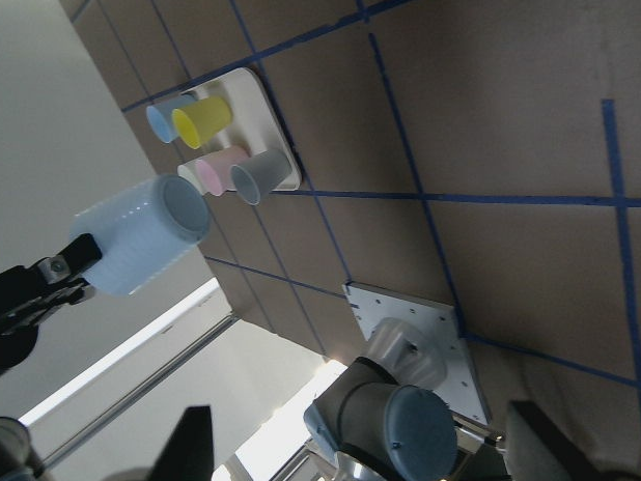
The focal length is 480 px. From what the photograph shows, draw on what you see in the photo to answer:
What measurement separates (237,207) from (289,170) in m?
0.301

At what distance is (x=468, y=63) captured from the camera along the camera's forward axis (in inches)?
19.19

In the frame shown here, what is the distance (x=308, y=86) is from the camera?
2.250ft

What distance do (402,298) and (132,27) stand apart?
754 mm

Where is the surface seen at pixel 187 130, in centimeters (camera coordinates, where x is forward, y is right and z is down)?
(85.4, -23.6, -19.6)

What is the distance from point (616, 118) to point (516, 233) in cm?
18.2

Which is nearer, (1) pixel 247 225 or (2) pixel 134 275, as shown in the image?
(2) pixel 134 275

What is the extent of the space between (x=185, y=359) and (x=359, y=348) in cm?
70.0

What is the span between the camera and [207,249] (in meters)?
1.424

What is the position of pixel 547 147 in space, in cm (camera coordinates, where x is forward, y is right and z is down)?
(47.8, 22.5, -9.2)

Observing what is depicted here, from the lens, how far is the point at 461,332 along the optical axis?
2.468ft

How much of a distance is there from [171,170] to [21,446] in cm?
87.2

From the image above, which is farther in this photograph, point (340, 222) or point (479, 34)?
point (340, 222)

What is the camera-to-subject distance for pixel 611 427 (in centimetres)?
63.7

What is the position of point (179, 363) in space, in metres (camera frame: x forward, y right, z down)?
(1.514, -0.441, 0.386)

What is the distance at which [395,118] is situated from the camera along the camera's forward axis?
0.601 m

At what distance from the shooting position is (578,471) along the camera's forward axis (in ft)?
0.359

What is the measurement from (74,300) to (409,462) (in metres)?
0.470

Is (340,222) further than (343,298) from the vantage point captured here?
No

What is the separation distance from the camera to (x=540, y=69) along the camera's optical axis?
17.29 inches

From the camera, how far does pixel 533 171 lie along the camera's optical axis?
50.5 cm

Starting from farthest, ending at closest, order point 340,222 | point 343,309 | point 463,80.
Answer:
1. point 343,309
2. point 340,222
3. point 463,80

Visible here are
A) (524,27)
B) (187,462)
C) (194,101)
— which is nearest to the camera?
(187,462)
